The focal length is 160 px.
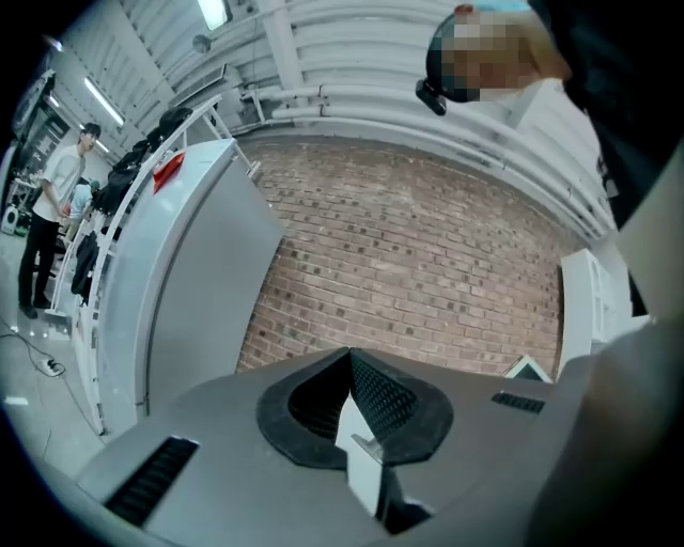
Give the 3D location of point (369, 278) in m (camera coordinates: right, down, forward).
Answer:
(0.121, 0.038, 0.821)

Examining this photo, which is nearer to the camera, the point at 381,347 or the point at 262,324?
the point at 381,347

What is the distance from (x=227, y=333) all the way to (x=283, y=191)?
94.0cm

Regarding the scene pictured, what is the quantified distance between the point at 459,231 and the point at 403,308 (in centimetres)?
60.3

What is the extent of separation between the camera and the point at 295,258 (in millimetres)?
877

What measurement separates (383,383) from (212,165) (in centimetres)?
58.0

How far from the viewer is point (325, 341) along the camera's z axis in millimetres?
748

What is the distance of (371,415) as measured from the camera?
0.258 ft

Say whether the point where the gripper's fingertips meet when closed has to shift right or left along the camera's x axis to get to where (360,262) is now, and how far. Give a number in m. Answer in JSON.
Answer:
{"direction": "right", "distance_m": 0.071}

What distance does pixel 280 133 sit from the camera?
4.171 feet

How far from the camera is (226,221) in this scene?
1.498 ft

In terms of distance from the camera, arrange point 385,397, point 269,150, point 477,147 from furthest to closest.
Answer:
point 269,150 → point 477,147 → point 385,397

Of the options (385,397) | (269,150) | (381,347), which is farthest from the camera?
(269,150)

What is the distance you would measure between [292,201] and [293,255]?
39.5cm

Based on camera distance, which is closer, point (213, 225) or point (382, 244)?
point (213, 225)

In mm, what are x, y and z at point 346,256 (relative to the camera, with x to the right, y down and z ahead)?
(6, -75, 859)

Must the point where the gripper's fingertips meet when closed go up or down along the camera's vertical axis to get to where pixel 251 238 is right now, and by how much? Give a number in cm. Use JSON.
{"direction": "up", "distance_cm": 18.7}

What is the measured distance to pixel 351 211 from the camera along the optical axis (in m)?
0.936

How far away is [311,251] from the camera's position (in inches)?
34.67

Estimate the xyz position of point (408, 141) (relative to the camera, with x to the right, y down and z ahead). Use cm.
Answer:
(52.7, -108.6, 108.7)

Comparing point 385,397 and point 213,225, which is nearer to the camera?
point 385,397

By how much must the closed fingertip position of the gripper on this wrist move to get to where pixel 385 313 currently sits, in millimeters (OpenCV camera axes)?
(186, 157, 658)

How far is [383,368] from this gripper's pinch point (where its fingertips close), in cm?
3.5

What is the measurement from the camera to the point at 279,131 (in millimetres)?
1281

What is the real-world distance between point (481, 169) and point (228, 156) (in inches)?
69.15

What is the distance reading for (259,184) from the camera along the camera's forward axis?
1068 millimetres

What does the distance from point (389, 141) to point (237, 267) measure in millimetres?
1452
